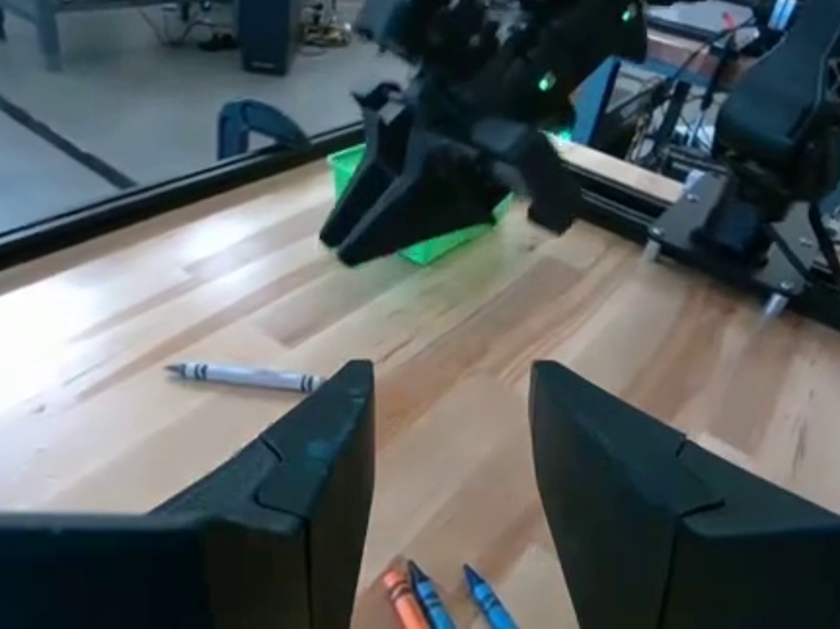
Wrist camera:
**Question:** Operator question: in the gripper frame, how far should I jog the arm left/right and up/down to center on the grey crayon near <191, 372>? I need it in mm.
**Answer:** Go 131 millimetres to the left and 116 millimetres down.

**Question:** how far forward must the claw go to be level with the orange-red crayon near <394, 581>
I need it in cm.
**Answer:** About 11.7 centimetres along the axis.

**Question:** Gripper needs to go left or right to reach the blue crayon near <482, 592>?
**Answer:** Right, as far as I can tell.

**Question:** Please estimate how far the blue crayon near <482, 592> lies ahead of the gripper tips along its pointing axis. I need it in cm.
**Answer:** 11.5 centimetres.

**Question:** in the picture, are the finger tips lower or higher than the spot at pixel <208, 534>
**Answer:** The finger tips are higher in the picture.

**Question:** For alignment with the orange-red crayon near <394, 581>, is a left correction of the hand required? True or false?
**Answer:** True

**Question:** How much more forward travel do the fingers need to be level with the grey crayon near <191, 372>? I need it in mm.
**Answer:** The grey crayon near <191, 372>: 225 millimetres.

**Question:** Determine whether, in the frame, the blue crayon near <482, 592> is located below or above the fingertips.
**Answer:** In the frame, the blue crayon near <482, 592> is below the fingertips.

